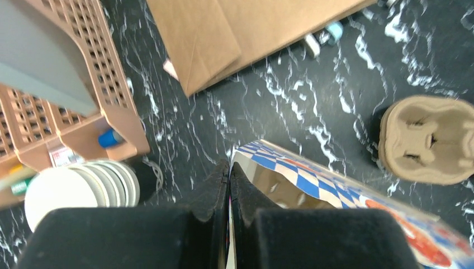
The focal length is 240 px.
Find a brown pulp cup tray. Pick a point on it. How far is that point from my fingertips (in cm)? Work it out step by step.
Where the fingertips would meet: at (228, 165), depth: about 14.9 cm
Brown pulp cup tray: at (430, 140), depth: about 33.3 cm
Ahead = object depth - fingertip depth = 33.3 - 14.9 = 18.4 cm
Right of the fingertips: about 27.8 cm
Down from the fingertips: about -1.2 cm
Total distance = sqrt(ahead^2 + right^2 + down^2) = sqrt(18.4^2 + 27.8^2 + (-1.2)^2) = 33.4 cm
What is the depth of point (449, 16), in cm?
34.1
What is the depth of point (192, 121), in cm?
40.9
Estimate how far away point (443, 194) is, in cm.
34.3
